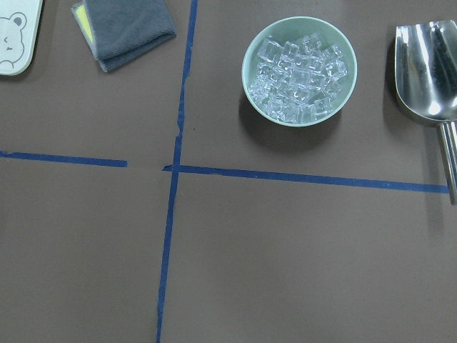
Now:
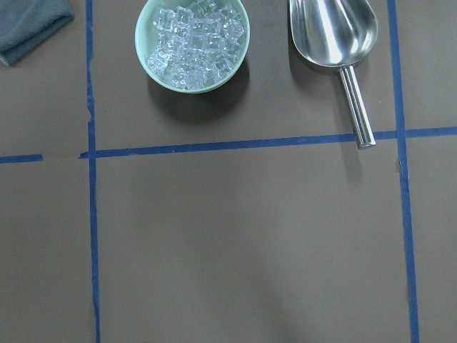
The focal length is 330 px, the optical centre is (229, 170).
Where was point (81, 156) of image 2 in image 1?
[164, 169]
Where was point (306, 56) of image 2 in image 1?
[406, 105]
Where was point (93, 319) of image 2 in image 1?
[155, 328]
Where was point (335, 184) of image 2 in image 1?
[415, 233]
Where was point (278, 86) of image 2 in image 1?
[368, 128]
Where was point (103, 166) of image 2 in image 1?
[184, 181]
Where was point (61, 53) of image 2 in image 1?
[158, 67]
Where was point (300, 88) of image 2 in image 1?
[390, 133]
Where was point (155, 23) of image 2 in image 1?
[259, 53]
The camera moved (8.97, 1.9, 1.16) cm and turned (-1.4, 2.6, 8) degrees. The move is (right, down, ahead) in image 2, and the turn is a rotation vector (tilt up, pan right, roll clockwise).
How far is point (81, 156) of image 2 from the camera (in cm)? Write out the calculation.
Same point in image 1: (164, 169)
Lens distortion: small
Without the rotation = (164, 169) rotated by (1.4, -2.6, -8) degrees = (148, 171)
Disparity in x = 148 − 81 = 67 px
Pixels from centre = 148 − 229 = -81 px
Depth = (focal length × move right − pixels from centre × move ahead) / disparity = (330 × 8.97 − (-81) × 1.16) / 67 = (2960.1 − (-93.96)) / 67 = 3054.06 / 67 = 45.6 cm
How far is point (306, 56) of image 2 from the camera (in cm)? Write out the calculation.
Same point in image 1: (406, 105)
Lens distortion: small
Without the rotation = (406, 105) rotated by (1.4, -2.6, -8) degrees = (377, 76)
Disparity in x = 377 − 306 = 71 px
Pixels from centre = 377 − 229 = 148 px
Depth = (focal length × move right − pixels from centre × move ahead) / disparity = (330 × 8.97 − 148 × 1.16) / 71 = (2960.1 − 171.68) / 71 = 2788.42 / 71 = 39.3 cm
